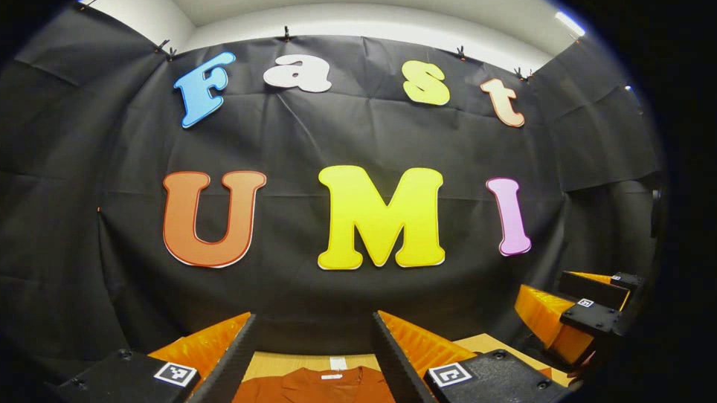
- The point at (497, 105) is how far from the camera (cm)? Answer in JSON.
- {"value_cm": 79.6}
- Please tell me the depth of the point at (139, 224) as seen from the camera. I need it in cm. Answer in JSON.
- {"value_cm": 47.7}
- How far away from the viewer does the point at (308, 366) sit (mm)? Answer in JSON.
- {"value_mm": 498}
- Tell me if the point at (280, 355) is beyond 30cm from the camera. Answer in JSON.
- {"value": true}
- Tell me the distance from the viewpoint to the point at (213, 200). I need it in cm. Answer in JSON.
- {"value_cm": 54.9}
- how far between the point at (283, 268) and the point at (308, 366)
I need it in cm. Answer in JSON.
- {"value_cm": 33.7}
